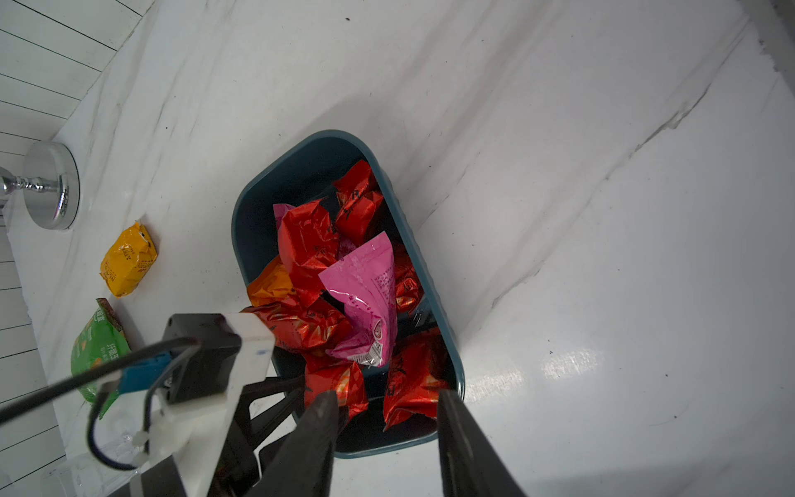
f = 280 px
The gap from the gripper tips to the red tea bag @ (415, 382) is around 11.8 cm.
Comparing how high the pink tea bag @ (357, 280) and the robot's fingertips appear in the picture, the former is higher.
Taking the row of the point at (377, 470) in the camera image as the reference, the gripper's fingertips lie above it.
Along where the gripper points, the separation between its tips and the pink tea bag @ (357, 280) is 10.0 cm.
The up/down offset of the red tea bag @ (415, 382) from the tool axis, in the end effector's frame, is 8.5 cm down.
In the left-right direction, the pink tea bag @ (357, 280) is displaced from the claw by 2.3 cm left.
